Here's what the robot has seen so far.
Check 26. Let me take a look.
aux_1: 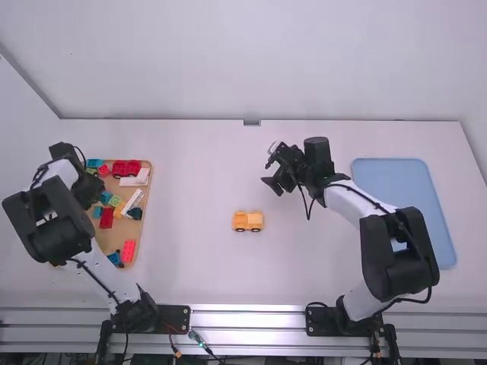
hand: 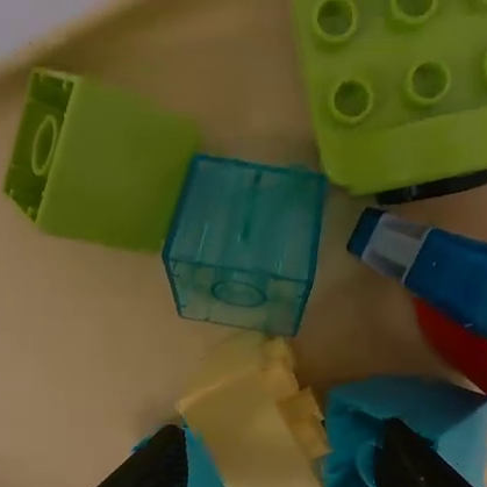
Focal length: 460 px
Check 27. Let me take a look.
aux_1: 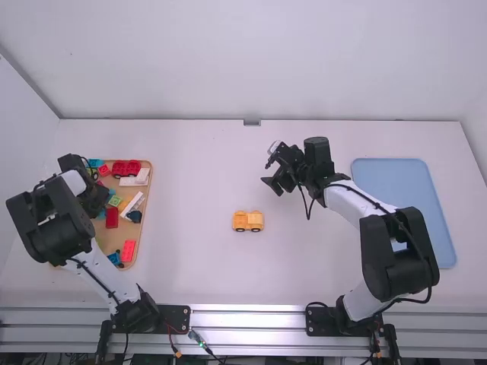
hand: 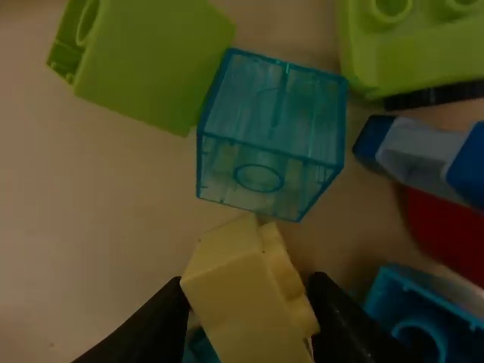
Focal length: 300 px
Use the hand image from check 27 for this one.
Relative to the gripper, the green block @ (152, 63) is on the left.
